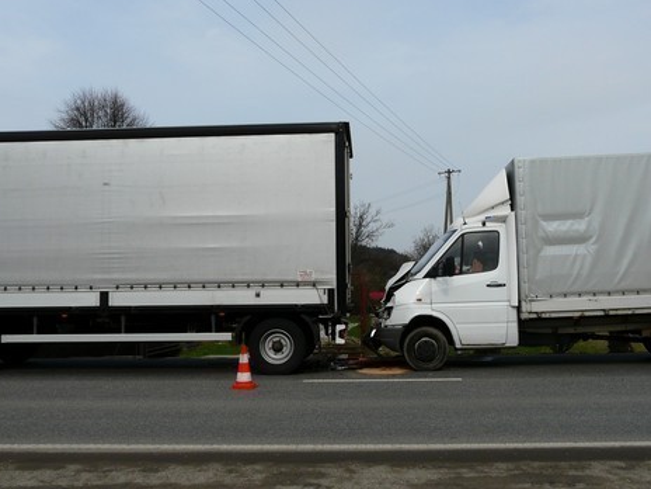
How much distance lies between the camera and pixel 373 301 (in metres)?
14.7

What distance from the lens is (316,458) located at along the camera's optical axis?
5887 millimetres

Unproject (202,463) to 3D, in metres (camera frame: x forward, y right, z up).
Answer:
(5.78, -1.03, -1.84)

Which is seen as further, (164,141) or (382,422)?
(164,141)

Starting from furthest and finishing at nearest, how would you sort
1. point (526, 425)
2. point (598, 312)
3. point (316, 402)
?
1. point (598, 312)
2. point (316, 402)
3. point (526, 425)

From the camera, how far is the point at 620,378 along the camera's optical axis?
9981mm

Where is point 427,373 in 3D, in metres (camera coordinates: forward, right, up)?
(11.08, 1.67, -2.11)

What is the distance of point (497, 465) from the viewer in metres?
5.45

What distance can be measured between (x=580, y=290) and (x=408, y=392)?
3632 millimetres

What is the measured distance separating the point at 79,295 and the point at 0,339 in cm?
181

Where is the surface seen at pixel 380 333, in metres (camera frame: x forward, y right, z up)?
(11.48, 0.94, -1.51)

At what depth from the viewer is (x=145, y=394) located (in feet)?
32.0

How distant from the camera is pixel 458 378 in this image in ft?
34.0

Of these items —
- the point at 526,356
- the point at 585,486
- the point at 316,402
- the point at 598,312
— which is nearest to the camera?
the point at 585,486

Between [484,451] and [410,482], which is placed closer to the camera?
[410,482]

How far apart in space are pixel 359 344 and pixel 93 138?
654 cm

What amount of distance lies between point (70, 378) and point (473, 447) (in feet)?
25.6

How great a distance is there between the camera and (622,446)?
601 centimetres

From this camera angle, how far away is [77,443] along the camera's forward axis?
6791mm

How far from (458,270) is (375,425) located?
4509 millimetres

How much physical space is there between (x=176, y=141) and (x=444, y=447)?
733cm

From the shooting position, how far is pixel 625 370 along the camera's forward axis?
10.8 m

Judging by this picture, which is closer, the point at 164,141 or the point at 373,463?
the point at 373,463
